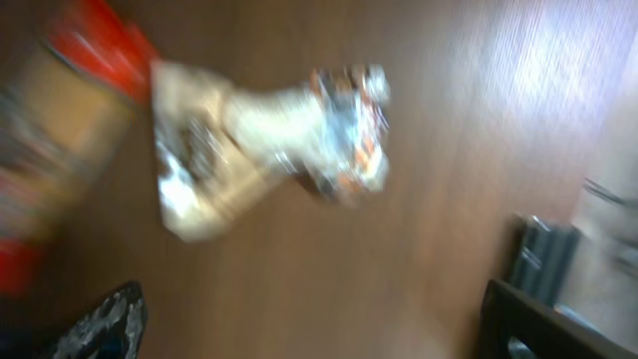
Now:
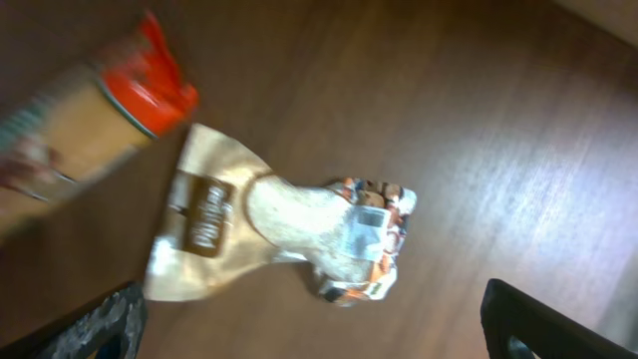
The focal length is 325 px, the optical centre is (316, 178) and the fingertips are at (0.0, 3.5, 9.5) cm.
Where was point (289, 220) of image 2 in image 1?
[267, 126]
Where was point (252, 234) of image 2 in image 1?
[238, 150]
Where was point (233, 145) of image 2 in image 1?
[194, 71]
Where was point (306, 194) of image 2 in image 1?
[276, 99]
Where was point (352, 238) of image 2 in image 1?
[330, 128]
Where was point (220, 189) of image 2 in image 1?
[197, 118]
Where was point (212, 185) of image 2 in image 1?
[188, 117]
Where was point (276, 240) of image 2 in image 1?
[260, 148]
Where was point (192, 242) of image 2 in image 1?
[194, 176]
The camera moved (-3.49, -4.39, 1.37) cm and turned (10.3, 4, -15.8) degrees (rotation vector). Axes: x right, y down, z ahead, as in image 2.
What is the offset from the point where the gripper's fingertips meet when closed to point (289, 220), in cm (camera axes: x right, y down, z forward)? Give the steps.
Same point in image 1: (267, 126)
Lens distortion: small
With the camera's turn undone = (267, 126) rotated by (-10.3, -4, 15.8) degrees = (253, 169)
Shift in y = 169 - 220 = -51 px
Pixels from centre = 169 - 178 = -9 px
Depth = (focal length · move down - pixels from centre · move ahead) / shift = (325 · (-4.39) - (-9) · 1.37) / (-51) = (-1426.75 - (-12.33)) / (-51) = -1414.42 / (-51) = 27.7 cm
Right of the camera = (x - centre x) · depth / focal length = (289 - 316) · 27.7 / 325 = -2.3 cm
Down from the camera = (y - centre y) · depth / focal length = (220 - 178) · 27.7 / 325 = 3.6 cm
From the fingertips = (right, down, depth) - fingertips = (-2.3, 3.6, 27.7) - (0.0, 3.5, 9.5) = (-2.3, 0.1, 18.2) cm
Between the fingers? no
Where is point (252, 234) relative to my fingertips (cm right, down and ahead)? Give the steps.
Same point in image 1: (238, 150)
Lens distortion: small
With the camera's turn undone = (238, 150) rotated by (-10.3, -4, 15.8) degrees = (217, 184)
Shift in y = 184 - 234 = -50 px
Pixels from centre = 184 - 178 = 6 px
Depth = (focal length · move down - pixels from centre · move ahead) / shift = (325 · (-4.39) - 6 · 1.37) / (-50) = (-1426.75 - 8.22) / (-50) = -1434.97 / (-50) = 28.7 cm
Right of the camera = (x - centre x) · depth / focal length = (252 - 316) · 28.7 / 325 = -5.7 cm
Down from the camera = (y - centre y) · depth / focal length = (234 - 178) · 28.7 / 325 = 4.9 cm
From the fingertips = (right, down, depth) - fingertips = (-5.7, 4.9, 28.7) - (0.0, 3.5, 9.5) = (-5.7, 1.4, 19.2) cm
Between the fingers? no
